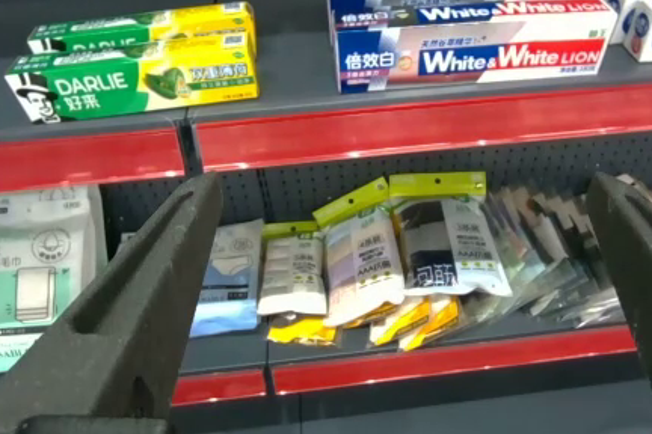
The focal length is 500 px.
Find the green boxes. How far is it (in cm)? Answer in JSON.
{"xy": [141, 80], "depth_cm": 39.0}
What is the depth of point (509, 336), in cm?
67.6
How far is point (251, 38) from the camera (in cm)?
44.5
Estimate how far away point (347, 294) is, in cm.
69.5
